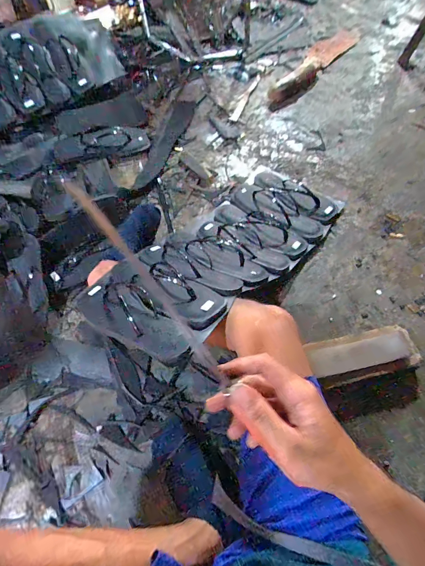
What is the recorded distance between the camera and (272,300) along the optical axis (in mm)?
736

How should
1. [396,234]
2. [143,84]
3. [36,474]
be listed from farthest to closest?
[143,84]
[396,234]
[36,474]

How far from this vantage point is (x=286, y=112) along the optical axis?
1.052 meters

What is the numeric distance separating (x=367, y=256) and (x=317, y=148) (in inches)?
16.22

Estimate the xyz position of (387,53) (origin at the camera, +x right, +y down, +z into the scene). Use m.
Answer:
(0.699, -0.917, 1.269)

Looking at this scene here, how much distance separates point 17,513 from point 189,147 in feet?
3.120

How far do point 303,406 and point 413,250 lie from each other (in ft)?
2.280

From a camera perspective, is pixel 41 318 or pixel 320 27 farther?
pixel 320 27

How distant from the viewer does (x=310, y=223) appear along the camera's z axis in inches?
32.35

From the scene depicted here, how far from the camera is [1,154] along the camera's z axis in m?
0.883

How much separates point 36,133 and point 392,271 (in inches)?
41.25

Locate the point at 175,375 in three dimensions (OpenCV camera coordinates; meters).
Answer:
(-0.073, 0.183, 0.624)

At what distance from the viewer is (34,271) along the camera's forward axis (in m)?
0.698

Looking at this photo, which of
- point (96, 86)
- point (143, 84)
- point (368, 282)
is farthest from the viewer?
point (143, 84)

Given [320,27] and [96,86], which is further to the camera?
[320,27]

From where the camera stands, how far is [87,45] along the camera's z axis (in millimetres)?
1025

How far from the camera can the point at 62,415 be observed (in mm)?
612

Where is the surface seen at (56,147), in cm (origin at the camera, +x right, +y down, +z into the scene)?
(-44.7, -39.0, 91.3)

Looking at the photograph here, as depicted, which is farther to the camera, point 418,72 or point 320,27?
point 320,27

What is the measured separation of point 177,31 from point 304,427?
4.723 feet

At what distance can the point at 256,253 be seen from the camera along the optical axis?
2.379 feet

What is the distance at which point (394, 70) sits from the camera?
3.996 feet

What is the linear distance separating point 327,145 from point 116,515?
1073 millimetres
